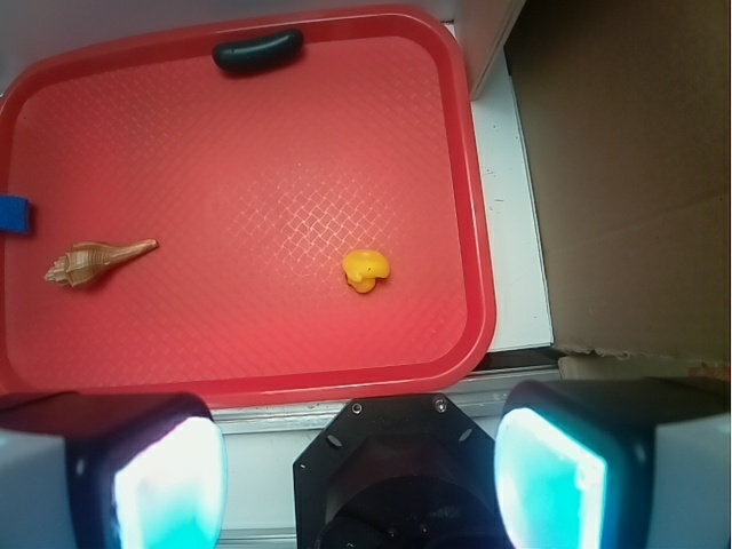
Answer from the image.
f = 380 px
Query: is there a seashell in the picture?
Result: yes, there's a spiral seashell in view.
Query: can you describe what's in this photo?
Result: a red tray holds a brownish spiral shell, a small yellow toy and a dark, elongated object, with a bit of something blue at the left edge and parts of a gripper at the bottom.
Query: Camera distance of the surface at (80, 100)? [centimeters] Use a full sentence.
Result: The surface at (80, 100) lies at roughly 31.2cm from the camera.
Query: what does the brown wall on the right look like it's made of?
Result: it looks like cardboard.
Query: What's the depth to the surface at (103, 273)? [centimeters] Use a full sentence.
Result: The camera is separated from the surface at (103, 273) by 29.5cm.
